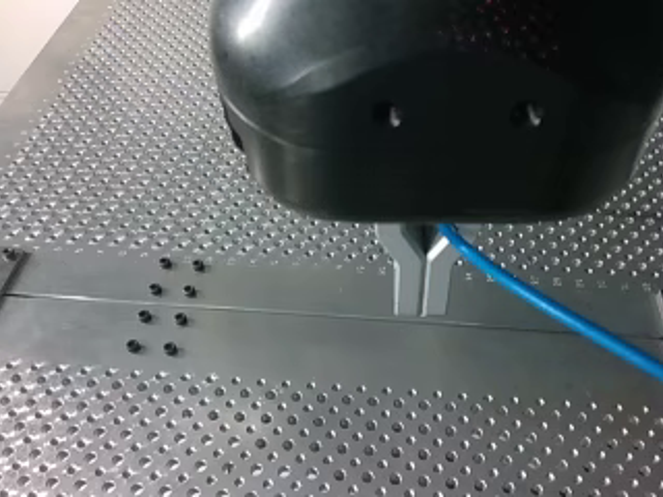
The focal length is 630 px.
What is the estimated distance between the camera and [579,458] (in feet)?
1.467

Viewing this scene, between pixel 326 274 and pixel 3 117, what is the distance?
1.428ft

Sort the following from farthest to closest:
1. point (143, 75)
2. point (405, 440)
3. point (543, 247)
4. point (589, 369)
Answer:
1. point (143, 75)
2. point (543, 247)
3. point (589, 369)
4. point (405, 440)

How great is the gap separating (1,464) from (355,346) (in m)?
0.271

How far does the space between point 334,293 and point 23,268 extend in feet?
0.921

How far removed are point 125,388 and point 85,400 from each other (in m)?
0.029

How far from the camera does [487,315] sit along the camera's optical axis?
1.756ft

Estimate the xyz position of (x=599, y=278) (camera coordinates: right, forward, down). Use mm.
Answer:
(244, 559, 27)

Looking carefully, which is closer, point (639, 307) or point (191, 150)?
point (639, 307)

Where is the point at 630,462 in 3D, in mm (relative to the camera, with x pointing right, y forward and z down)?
(219, 444, 157)

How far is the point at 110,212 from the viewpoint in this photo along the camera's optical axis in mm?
637

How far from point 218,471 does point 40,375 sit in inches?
6.70

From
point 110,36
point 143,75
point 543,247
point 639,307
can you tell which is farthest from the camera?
point 110,36

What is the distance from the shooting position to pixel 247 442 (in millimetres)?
466

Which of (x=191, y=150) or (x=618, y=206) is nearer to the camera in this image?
(x=618, y=206)

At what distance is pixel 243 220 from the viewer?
24.53 inches

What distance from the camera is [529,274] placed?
1.856ft

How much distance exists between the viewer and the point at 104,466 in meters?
0.459

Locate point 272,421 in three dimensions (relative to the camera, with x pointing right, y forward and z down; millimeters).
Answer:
(-45, 477, 131)

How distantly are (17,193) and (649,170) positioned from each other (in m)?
0.652

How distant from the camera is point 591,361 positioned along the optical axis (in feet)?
1.646

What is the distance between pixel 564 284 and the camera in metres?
0.556

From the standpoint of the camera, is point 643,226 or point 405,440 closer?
point 405,440
